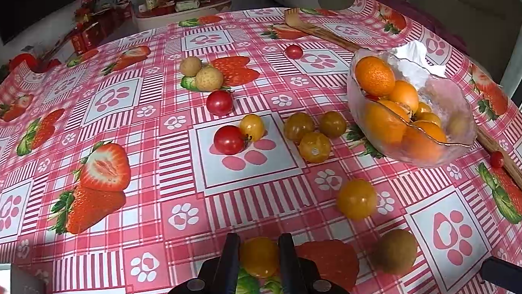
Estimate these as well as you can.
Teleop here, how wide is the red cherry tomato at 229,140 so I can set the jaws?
~2.0 cm

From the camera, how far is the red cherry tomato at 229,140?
~15.7 cm

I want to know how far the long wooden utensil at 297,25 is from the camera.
~33.6 cm

